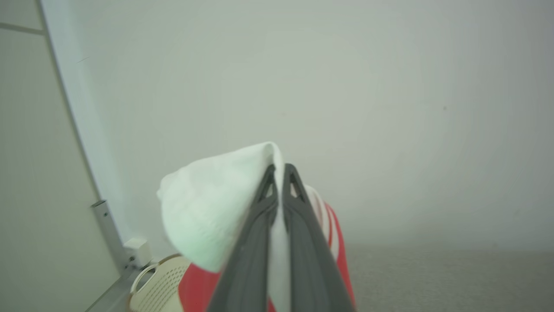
Distance of the surface at 246,16 relative to the surface at 479,82 (metres)? Round it. Leave out the unit.
0.48
How far from the camera would you say the surface at 475,222 is (metres)? Round it. Leave out the unit.
0.42
From the camera's point of view, is the surface at 368,211 more than 0.6 m away? Yes or no?
no
The surface at 444,280 and the surface at 75,131: which is further from the camera?
surface at 75,131
